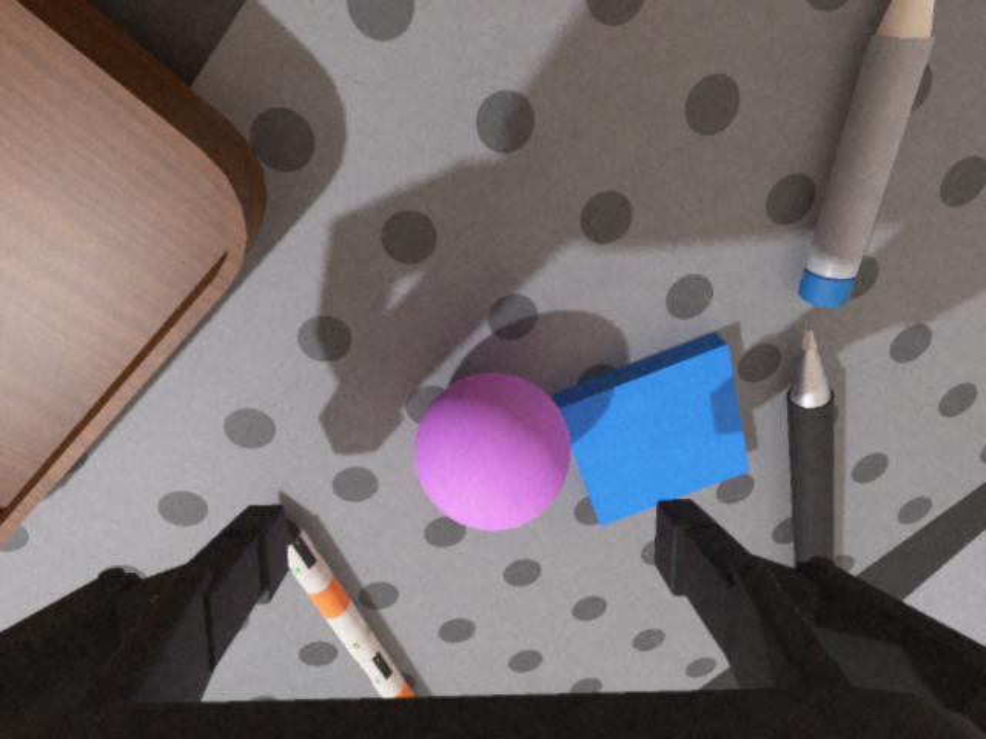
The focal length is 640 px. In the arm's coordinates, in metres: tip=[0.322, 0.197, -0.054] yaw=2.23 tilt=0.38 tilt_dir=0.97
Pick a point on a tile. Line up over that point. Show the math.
Tile: at (657, 428)
Going straight down, the gripper lands at: (471, 526)
Error right in the image ≈ 0.061 m
Error up in the image ≈ 0.007 m
Image right, in the arm's axes = (cos(yaw), sin(yaw)) = (cos(2.23), sin(2.23)) = (-0.612, 0.790)
Image up, in the arm's axes = (-sin(yaw), cos(yaw)) = (-0.790, -0.612)
Move = error right × image right + error up × image up = 0.061 × (-0.612, 0.790) + 0.007 × (-0.790, -0.612) = (-0.043, 0.044) m
Goal = tip + move = (0.322, 0.197) + (-0.043, 0.044) = (0.279, 0.241) m
Length of the move = √((-0.043)² + 0.044²) = 0.062 m
Already lined up (within 0.02 m)? 0.062 ≥ 0.02, so no
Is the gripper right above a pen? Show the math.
Pen: at (342, 613)
Going straight down, the gripper lands at: (471, 526)
Error right in the image ≈ -0.042 m
Error up in the image ≈ -0.059 m
Image right, in the arm's axes = (cos(yaw), sin(yaw)) = (cos(2.23), sin(2.23)) = (-0.612, 0.790)
Image up, in the arm's axes = (-sin(yaw), cos(yaw)) = (-0.790, -0.612)
Move = error right × image right + error up × image up = -0.042 × (-0.612, 0.790) + (-0.059) × (-0.790, -0.612) = (0.072, 0.003) m
Goal = tip + move = (0.322, 0.197) + (0.072, 0.003) = (0.394, 0.200) m
Length of the move = √(0.072² + 0.003²) = 0.072 m
Lined up (within 0.02 m)? 0.072 ≥ 0.02, so no
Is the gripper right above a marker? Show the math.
Marker: at (811, 456)
Going straight down, the gripper lands at: (471, 526)
Error right in the image ≈ 0.114 m
Error up in the image ≈ -0.006 m (measured in the arm's xy plane; from this camera angle, the point appears above the landing spot)
Image right, in the arm's axes = (cos(yaw), sin(yaw)) = (cos(2.23), sin(2.23)) = (-0.612, 0.790)
Image up, in the arm's axes = (-sin(yaw), cos(yaw)) = (-0.790, -0.612)
Move = error right × image right + error up × image up = 0.114 × (-0.612, 0.790) + (-0.006) × (-0.790, -0.612) = (-0.065, 0.094) m
Goal = tip + move = (0.322, 0.197) + (-0.065, 0.094) = (0.257, 0.291) m
Length of the move = √((-0.065)² + 0.094²) = 0.114 m
Lined up (within 0.02 m)? 0.114 ≥ 0.02, so no
